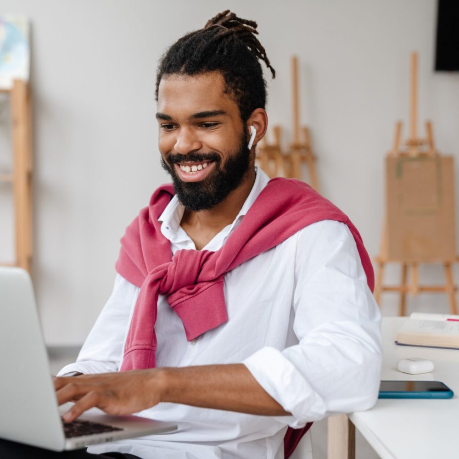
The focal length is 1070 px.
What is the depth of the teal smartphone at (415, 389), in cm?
156.7
